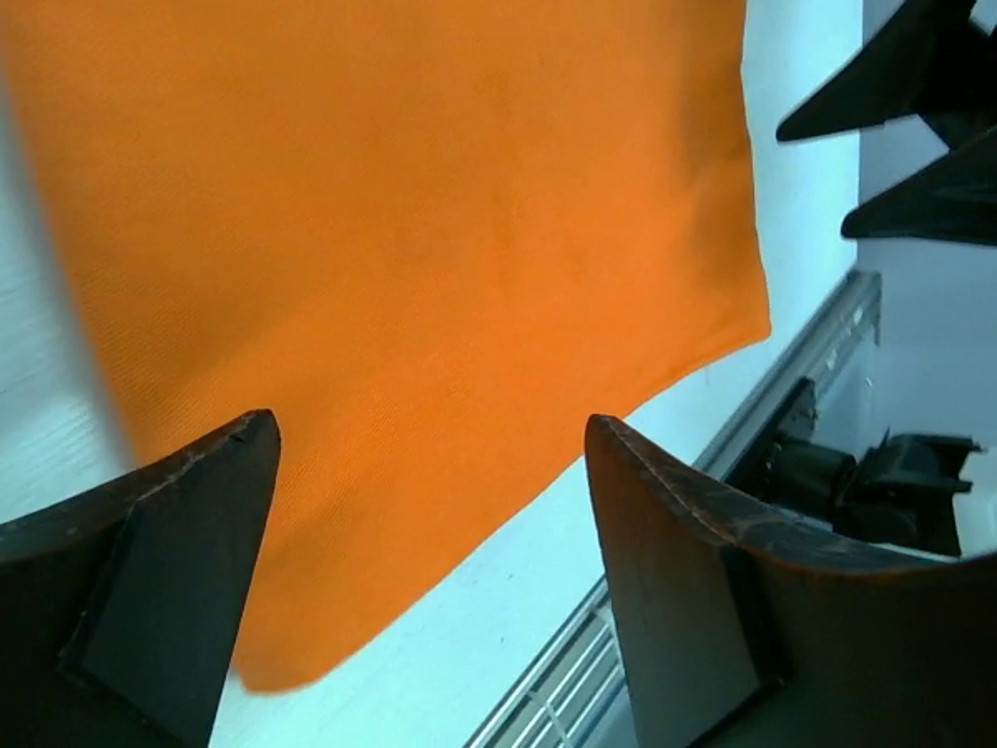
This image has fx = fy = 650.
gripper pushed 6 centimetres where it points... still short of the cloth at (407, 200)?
yes
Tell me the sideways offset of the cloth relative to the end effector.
left by 1.2 centimetres
